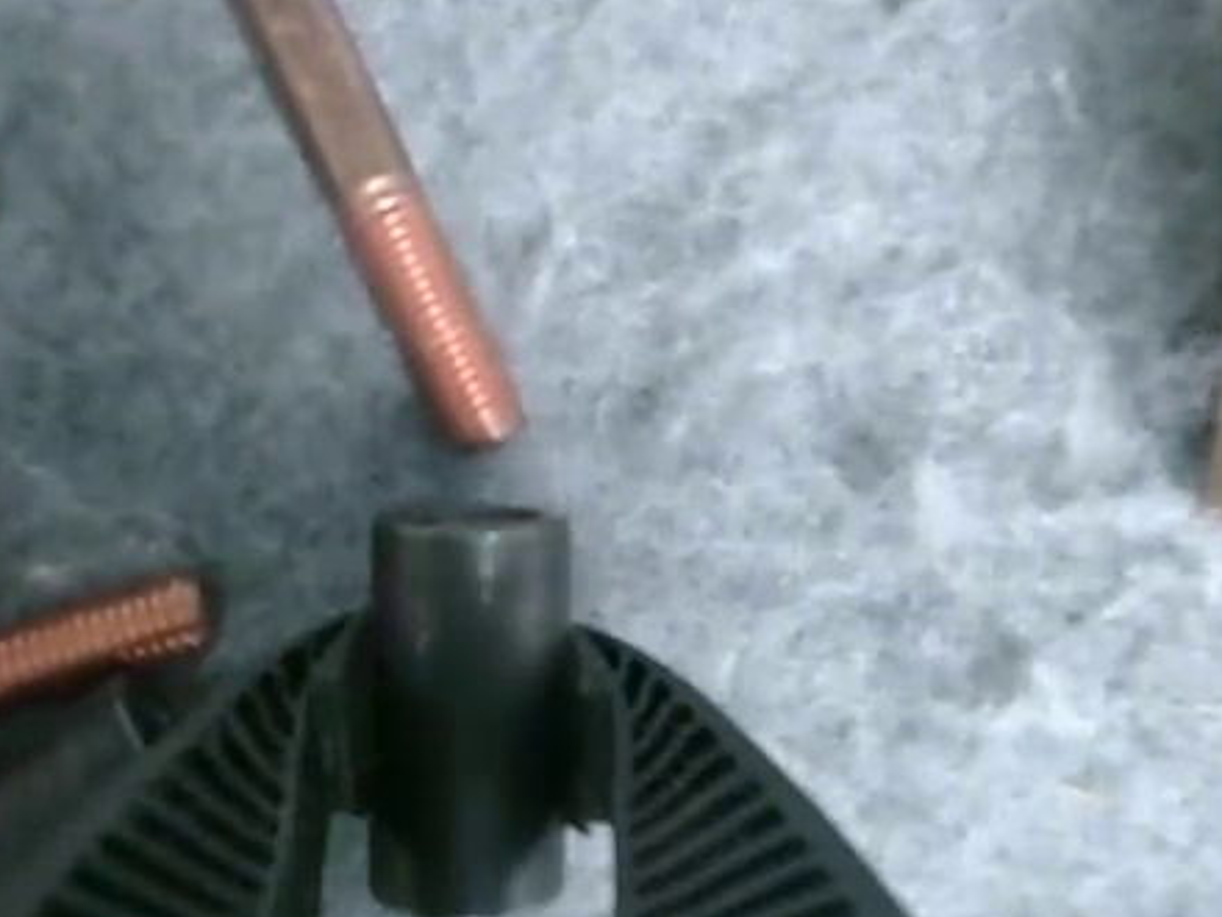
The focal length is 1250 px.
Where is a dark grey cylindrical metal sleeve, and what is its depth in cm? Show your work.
Location: (465, 634)
Opposite edges: (466, 512), (475, 915)
Size in pixels = sqrt((475 - 466)^2 + (915 - 512)^2) = 403 px
Real size: about 3.5 cm
Distance from the camera = focal length * real size / size in pixels = 1250 * 3.5 / 403 = 10.9 cm
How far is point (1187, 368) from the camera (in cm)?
14.1
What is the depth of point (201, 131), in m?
0.139
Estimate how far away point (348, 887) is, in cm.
12.6
